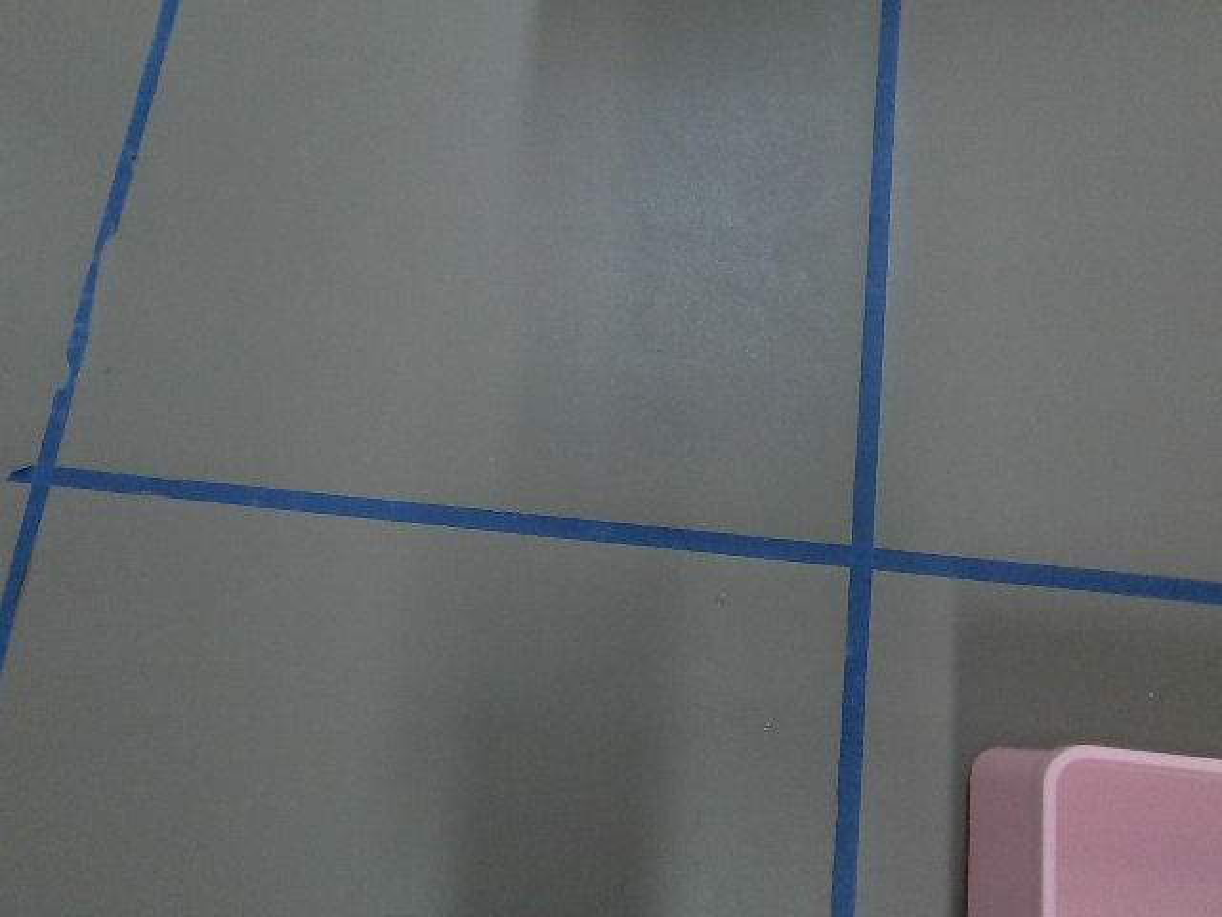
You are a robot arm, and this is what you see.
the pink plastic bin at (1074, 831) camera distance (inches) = 14.6
